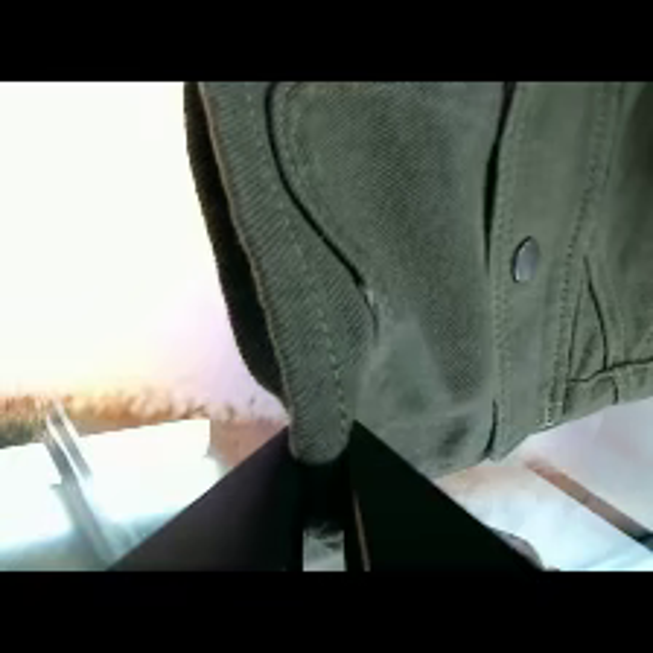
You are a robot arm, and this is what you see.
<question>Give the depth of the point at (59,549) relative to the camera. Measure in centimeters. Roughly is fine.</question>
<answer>Its depth is about 18cm.</answer>
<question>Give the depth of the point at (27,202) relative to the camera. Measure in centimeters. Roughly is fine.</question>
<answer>Its depth is about 14cm.</answer>
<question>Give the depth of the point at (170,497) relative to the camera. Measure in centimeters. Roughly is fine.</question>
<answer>Its depth is about 19cm.</answer>
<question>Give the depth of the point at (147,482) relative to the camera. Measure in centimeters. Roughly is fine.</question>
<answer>Its depth is about 18cm.</answer>
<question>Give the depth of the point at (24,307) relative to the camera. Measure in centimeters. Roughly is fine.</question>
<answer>Its depth is about 15cm.</answer>
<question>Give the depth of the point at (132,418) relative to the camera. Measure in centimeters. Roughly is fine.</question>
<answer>Its depth is about 17cm.</answer>
